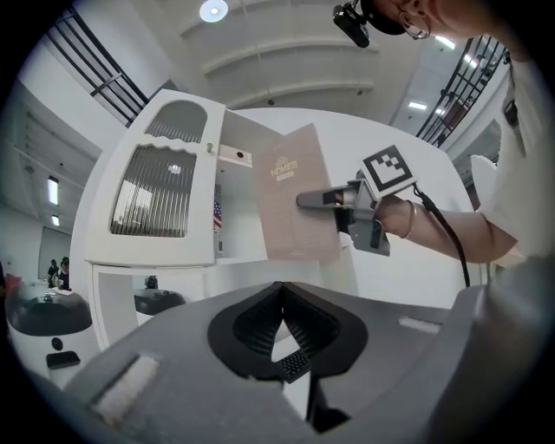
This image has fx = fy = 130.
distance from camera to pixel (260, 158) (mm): 304
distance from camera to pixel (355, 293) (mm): 630
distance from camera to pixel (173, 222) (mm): 249
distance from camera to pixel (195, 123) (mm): 349
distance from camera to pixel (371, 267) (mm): 626
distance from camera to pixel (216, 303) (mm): 71
